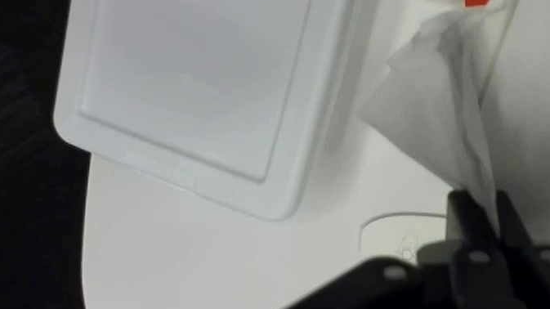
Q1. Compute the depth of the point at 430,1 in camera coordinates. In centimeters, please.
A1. 44.2 centimeters

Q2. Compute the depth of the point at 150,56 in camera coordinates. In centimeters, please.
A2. 42.4 centimeters

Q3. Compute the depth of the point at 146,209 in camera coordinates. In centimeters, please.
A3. 59.4 centimeters

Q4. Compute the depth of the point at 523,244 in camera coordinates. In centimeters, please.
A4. 12.8 centimeters

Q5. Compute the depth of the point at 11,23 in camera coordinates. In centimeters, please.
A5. 173.4 centimeters

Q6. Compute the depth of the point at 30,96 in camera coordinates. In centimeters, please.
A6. 174.2 centimeters

